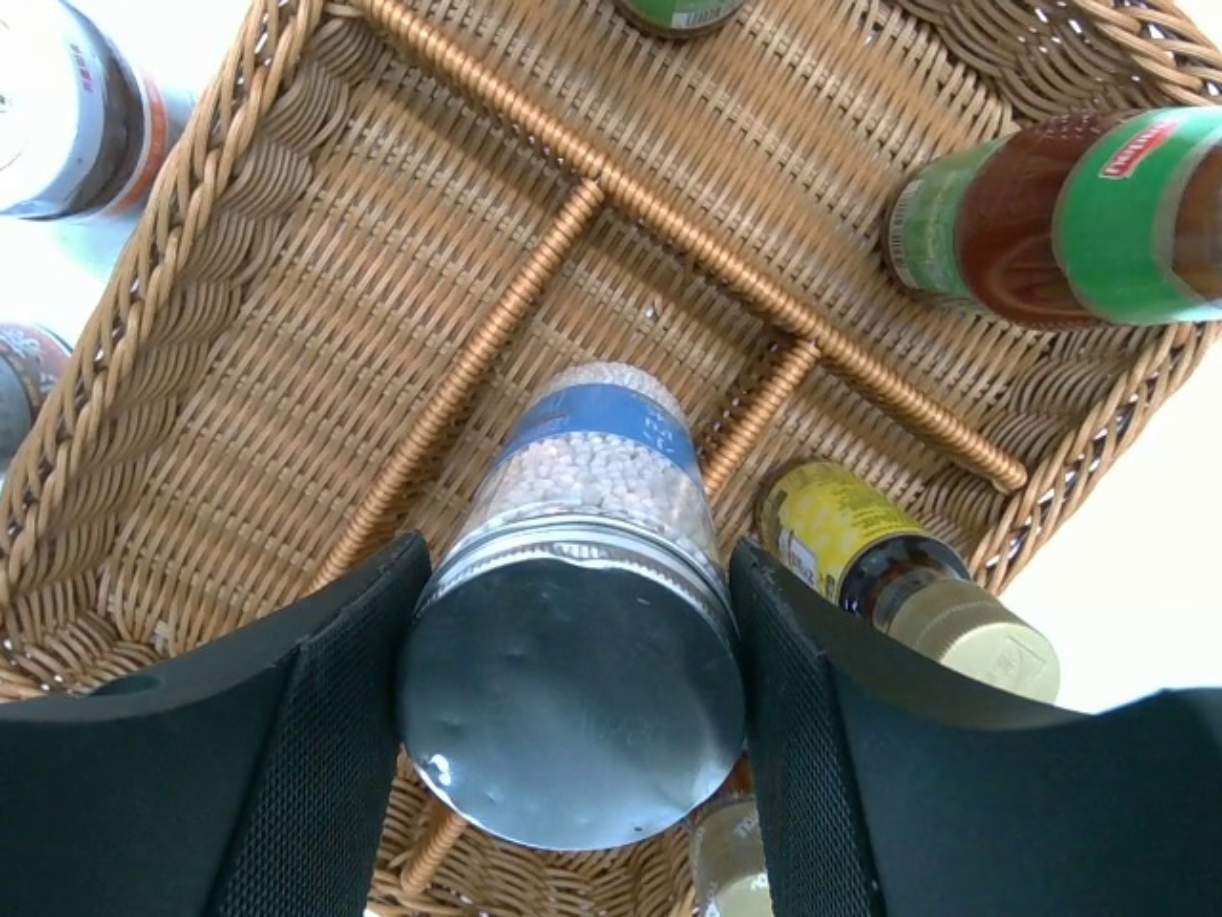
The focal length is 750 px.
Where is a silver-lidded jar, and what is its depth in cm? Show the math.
Pixel: (575, 715)
Endpoints: (405, 646), (725, 579)
Span in the image = sqrt((725 - 405)**2 + (646 - 579)**2) = 327 px
Real span ~ 5.3 cm
Distance = focal length * real span / span in the image = 750 * 5.3 / 327 = 12.2 cm
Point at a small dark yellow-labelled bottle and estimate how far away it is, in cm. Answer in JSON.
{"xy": [829, 526], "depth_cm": 22.5}
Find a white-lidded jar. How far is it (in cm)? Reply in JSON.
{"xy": [90, 128], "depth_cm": 19.1}
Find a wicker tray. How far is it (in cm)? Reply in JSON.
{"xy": [422, 205], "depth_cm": 27.3}
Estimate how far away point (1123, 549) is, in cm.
31.5
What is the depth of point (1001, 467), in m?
0.242
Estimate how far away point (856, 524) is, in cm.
21.5
